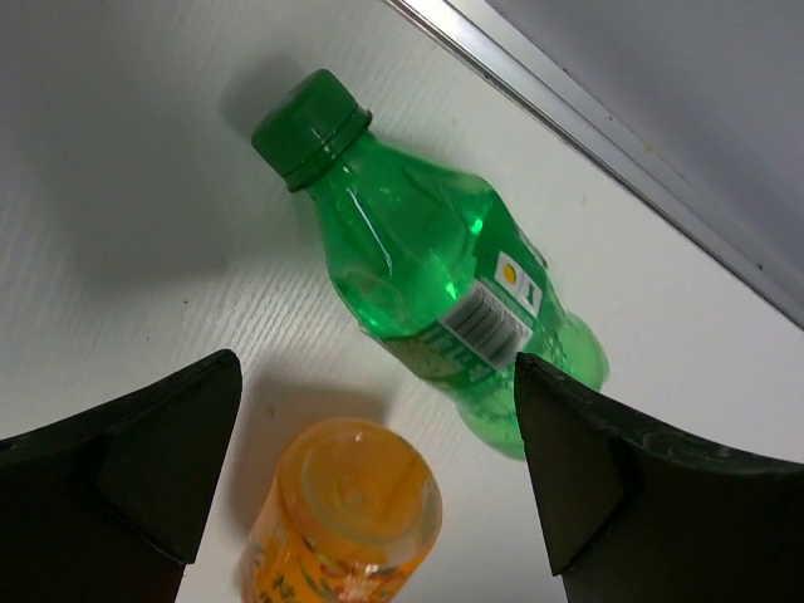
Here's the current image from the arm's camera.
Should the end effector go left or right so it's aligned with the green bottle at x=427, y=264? right
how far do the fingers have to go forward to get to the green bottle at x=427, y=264 1.6 centimeters
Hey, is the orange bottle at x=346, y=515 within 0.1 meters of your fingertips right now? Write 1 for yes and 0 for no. 1
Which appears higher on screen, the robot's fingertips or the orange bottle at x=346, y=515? the robot's fingertips
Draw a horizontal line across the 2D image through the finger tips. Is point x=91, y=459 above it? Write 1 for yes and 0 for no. 0
